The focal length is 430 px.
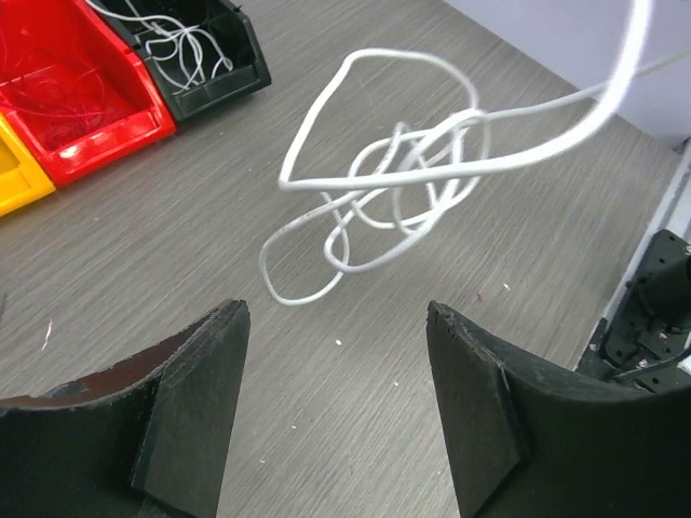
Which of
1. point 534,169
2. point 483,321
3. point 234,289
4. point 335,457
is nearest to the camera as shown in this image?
point 335,457

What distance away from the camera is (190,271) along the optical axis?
1.267 feet

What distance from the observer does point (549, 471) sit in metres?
0.065

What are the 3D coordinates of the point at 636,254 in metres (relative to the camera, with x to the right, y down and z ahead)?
(0.334, -0.008, 0.484)

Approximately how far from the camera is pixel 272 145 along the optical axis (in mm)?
465

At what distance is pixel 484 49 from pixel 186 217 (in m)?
0.483

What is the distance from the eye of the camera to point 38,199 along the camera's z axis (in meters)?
0.388

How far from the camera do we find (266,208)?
428 millimetres

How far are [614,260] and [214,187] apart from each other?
44.6 cm

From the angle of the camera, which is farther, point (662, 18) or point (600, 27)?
point (600, 27)

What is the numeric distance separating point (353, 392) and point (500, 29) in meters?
0.584

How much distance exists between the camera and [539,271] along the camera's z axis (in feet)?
1.478

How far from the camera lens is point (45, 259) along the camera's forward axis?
0.369m

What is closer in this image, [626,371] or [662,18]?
[626,371]

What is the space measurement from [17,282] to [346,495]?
325mm

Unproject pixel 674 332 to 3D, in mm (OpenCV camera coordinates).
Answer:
(332, 72, 425)

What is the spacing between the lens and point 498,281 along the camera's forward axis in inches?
17.19
